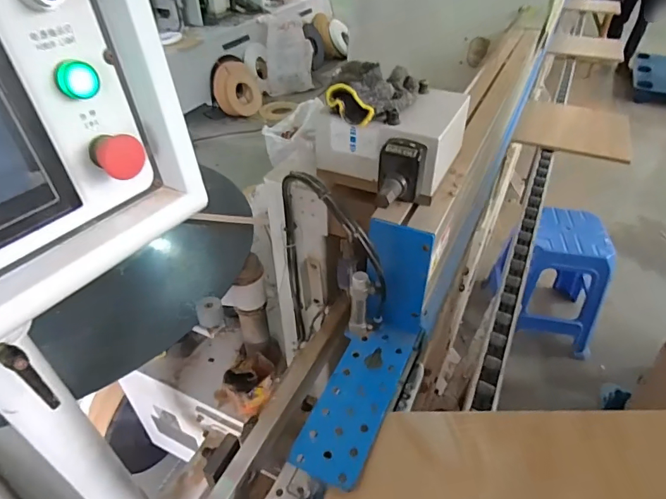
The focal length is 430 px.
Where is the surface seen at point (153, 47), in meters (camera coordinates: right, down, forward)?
(-0.155, -0.175, 0.380)

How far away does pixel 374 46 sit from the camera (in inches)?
54.39

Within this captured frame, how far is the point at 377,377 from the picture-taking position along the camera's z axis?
0.546 meters

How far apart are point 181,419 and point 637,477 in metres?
0.918

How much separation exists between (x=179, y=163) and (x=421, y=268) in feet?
0.968

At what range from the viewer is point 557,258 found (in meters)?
1.391

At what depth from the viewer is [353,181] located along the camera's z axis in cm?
56.5

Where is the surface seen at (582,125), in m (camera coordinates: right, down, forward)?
(0.723, -0.359, 1.234)

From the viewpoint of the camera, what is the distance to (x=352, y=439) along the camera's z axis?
1.616ft

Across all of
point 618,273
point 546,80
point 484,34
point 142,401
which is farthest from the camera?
point 546,80

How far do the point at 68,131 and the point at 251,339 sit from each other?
63.8 cm

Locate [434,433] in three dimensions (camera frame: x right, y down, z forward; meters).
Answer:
(0.110, 0.198, 0.464)

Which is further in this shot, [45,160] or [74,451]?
[74,451]

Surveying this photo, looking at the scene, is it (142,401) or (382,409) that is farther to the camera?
(142,401)

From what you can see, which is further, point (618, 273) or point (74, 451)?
point (618, 273)

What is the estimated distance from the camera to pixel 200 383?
37.31 inches

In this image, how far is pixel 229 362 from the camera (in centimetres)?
100.5

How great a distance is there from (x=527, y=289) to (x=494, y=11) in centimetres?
87.1

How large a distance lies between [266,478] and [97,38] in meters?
0.500

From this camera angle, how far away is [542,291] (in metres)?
1.747

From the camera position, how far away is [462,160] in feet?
1.978

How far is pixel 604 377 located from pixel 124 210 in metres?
1.683

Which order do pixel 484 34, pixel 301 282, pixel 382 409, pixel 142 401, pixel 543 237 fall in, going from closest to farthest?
1. pixel 382 409
2. pixel 301 282
3. pixel 142 401
4. pixel 484 34
5. pixel 543 237
